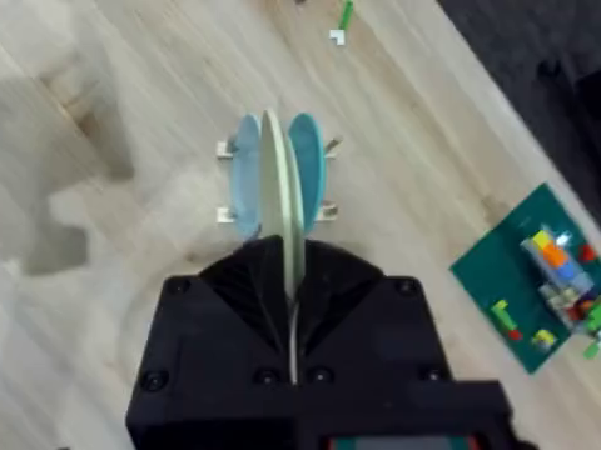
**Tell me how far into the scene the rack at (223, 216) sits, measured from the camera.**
~465 millimeters

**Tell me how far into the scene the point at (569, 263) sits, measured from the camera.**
~475 millimeters

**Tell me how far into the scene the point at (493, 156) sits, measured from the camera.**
~544 millimeters

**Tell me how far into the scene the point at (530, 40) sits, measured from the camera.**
~1570 millimeters

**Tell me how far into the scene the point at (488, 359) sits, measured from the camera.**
~536 millimeters

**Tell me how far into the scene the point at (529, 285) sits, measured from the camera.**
~543 millimeters

